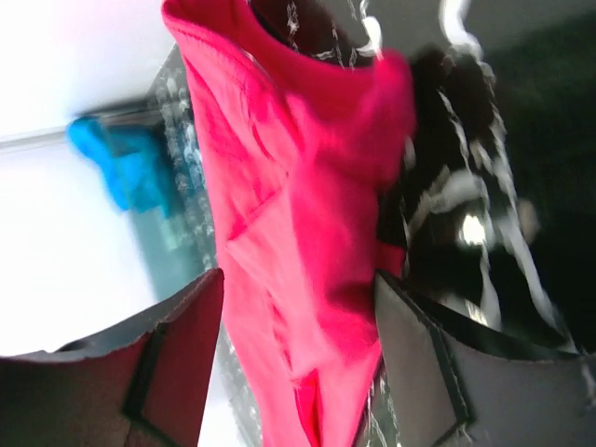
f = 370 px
Range to pixel (x=99, y=83) in cm? Leave out the unit.
Answer:
42.7
Distance from pixel (x=52, y=330) to pixel (x=418, y=409) in cm? Leave out the unit.
Answer:
85.8
Tell me: pixel (x=418, y=409) or pixel (x=221, y=367), which is nearer the camera?
Answer:
pixel (x=418, y=409)
Camera-to-pixel (x=416, y=264) range in cm? Leave out the unit.
Answer:
14.2
